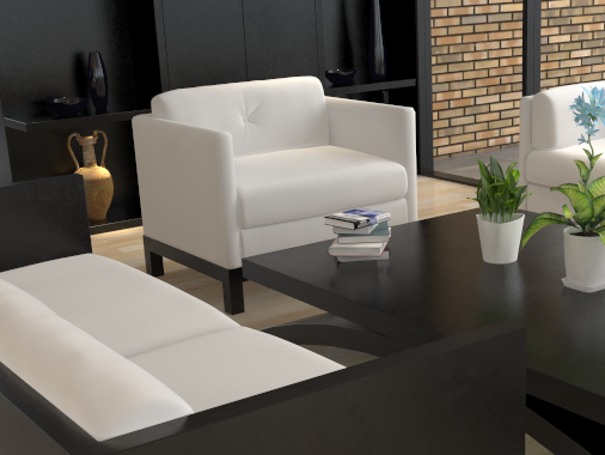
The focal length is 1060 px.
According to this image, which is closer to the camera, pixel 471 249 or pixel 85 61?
pixel 471 249

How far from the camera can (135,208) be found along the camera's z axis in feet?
20.5

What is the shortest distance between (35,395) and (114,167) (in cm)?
473

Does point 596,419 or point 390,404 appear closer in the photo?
point 390,404

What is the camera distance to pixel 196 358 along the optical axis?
242 cm

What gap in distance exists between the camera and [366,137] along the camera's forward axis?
16.2ft

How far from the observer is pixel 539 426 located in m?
2.66

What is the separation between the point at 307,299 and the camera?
3.53 m

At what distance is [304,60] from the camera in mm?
6428

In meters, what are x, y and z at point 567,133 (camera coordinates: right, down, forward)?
(1.21, -0.43, 4.80)

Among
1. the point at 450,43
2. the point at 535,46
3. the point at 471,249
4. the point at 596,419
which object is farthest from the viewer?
the point at 450,43

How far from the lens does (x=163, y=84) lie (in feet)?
19.6

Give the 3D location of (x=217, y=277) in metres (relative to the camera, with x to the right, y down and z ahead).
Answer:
(-0.35, 0.21, 4.41)

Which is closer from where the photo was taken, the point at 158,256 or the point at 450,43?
the point at 158,256

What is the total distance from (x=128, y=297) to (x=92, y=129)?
3.40m

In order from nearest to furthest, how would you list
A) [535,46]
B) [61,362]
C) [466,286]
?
1. [61,362]
2. [466,286]
3. [535,46]

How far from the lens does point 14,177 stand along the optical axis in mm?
5950

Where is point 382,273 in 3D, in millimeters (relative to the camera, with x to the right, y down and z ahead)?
(271, 157, 3576)

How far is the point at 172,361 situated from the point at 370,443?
872 mm

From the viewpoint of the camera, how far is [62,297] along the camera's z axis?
295 centimetres

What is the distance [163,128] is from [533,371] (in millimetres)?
2389

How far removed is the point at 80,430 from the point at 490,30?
5.28 metres

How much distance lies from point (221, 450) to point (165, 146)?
3199 millimetres
